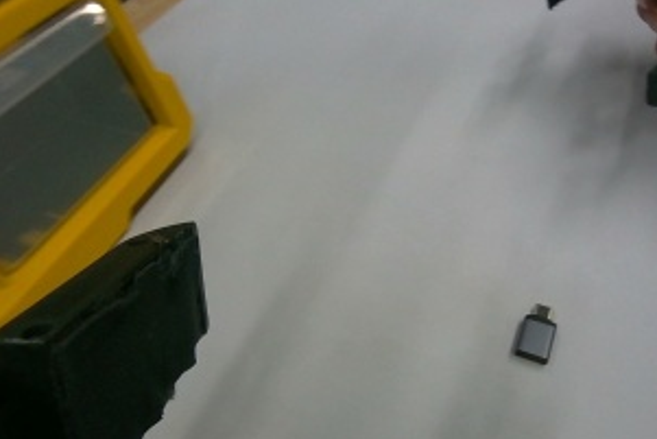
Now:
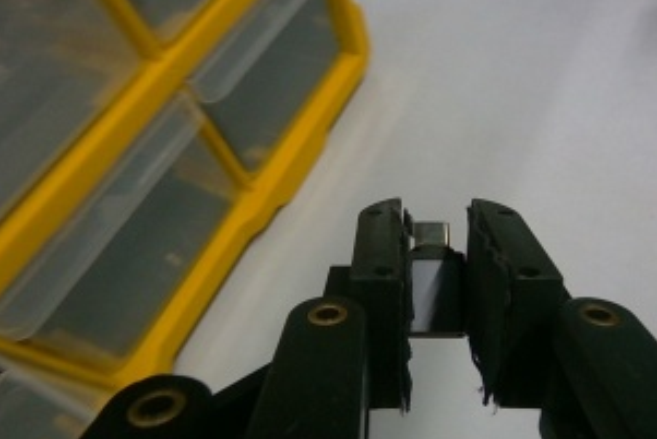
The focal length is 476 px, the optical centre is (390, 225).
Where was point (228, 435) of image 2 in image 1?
on the gripper
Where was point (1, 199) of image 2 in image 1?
out of view
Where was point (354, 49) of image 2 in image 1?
[169, 120]
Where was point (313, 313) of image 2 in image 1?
on the gripper
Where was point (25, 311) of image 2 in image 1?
out of view
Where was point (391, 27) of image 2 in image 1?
[232, 97]
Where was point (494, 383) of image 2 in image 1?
on the gripper
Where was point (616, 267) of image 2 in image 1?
[429, 368]
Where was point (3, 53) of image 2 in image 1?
out of view
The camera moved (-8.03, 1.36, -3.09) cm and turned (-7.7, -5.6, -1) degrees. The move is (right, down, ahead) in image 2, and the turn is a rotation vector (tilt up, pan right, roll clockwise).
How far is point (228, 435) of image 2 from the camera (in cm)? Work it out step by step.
In image 1: it moves with the camera, so can't triangulate
Depth by eye ≈ 6.4 cm
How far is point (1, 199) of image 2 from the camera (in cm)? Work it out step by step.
In image 1: out of view, so can't triangulate
Depth by eye ≈ 15.9 cm
